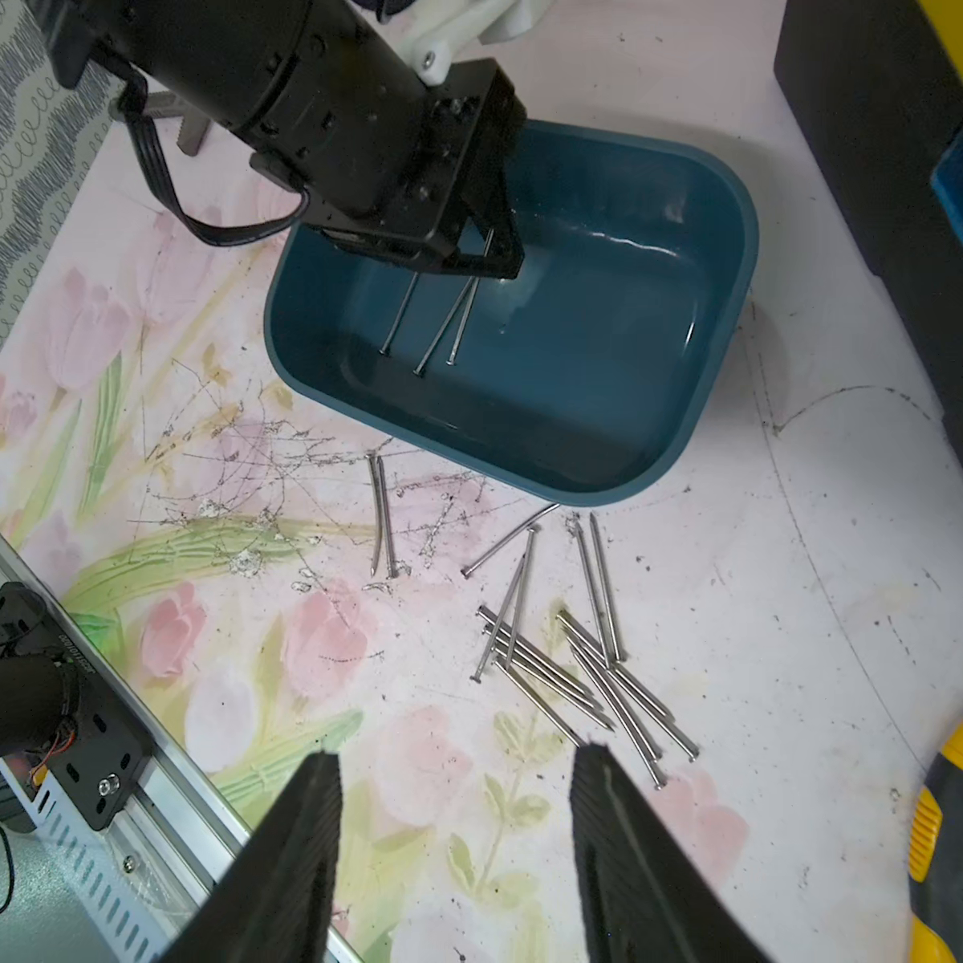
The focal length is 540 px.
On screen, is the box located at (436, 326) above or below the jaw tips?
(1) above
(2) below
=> 1
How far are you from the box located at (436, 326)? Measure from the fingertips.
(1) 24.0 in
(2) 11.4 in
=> 2
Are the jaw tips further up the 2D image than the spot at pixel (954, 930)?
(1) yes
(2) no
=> 1
